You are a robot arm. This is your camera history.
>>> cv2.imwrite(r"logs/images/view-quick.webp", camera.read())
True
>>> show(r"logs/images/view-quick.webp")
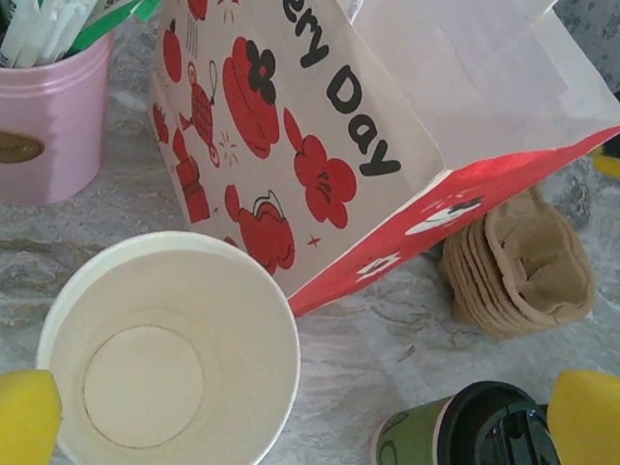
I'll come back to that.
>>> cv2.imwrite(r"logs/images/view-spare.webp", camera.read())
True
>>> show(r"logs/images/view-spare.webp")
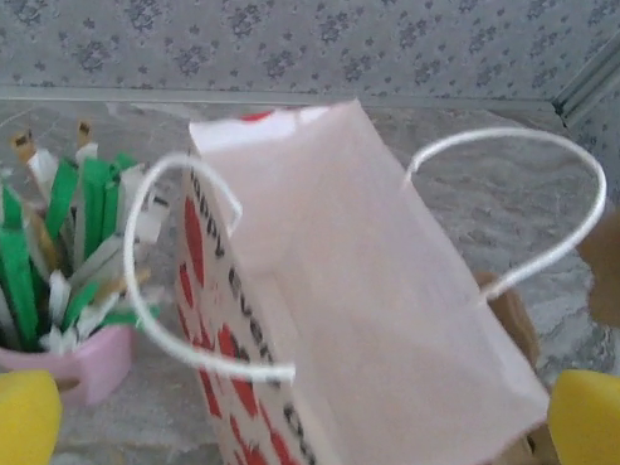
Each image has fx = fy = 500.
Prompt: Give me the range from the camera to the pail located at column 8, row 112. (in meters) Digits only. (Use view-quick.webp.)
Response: 0.249

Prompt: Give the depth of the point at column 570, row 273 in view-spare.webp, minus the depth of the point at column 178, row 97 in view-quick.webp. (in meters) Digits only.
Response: 0.325

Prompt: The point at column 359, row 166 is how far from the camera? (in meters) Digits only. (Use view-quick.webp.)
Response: 0.182

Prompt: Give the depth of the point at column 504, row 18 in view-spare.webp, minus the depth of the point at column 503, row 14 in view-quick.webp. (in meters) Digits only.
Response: 0.439

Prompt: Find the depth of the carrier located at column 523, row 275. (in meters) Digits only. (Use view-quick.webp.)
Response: 0.449

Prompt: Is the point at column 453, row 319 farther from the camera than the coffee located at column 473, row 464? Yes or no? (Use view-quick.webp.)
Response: yes

